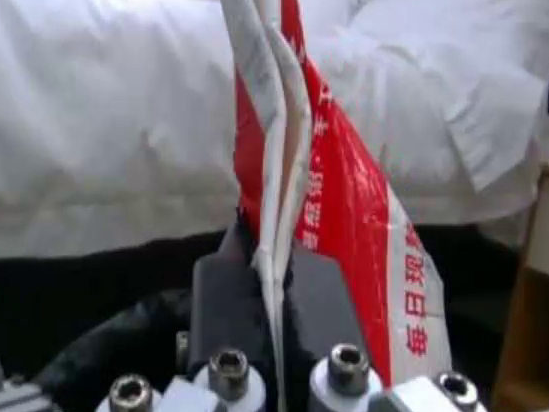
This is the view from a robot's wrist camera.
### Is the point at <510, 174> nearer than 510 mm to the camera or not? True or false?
False.

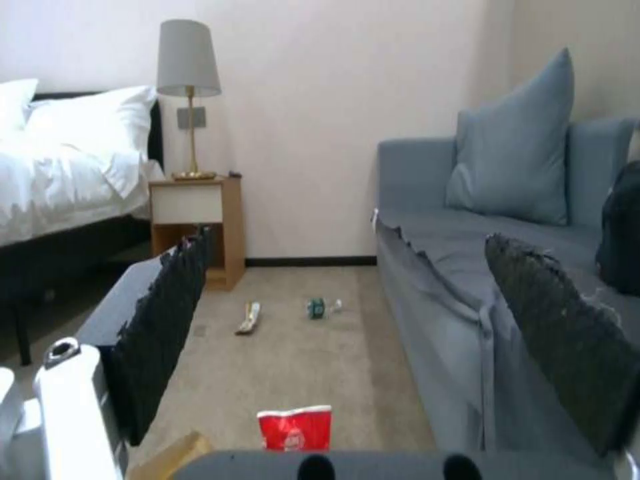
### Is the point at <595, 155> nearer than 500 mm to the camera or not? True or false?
False.

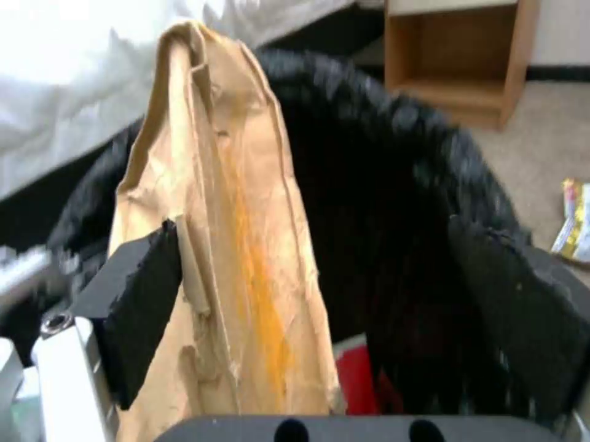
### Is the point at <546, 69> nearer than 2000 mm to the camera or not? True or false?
True.

